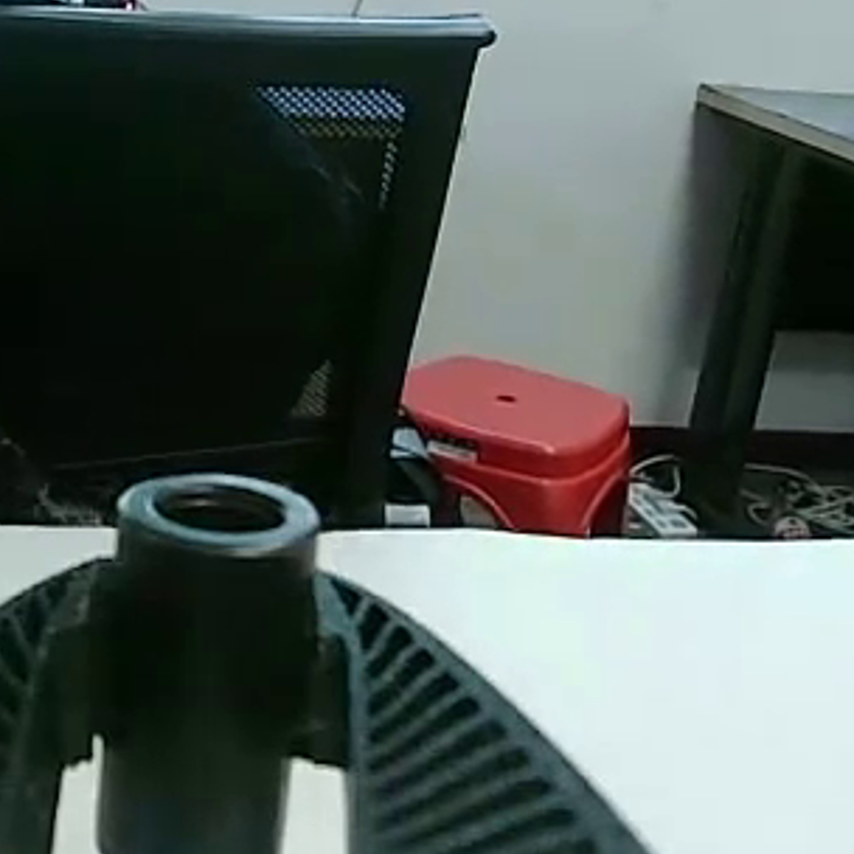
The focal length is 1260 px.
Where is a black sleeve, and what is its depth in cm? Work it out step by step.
Pixel: (217, 552)
Edges: (100, 683), (311, 687)
Apparent size = √((311 - 100)² + (687 - 683)²) = 211 px
Actual size ≈ 2.1 cm
Depth = focal length · actual size / apparent size = 1260 · 2.1 / 211 = 12.5 cm
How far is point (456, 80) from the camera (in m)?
0.72
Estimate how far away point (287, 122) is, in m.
0.71
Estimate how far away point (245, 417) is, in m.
0.86
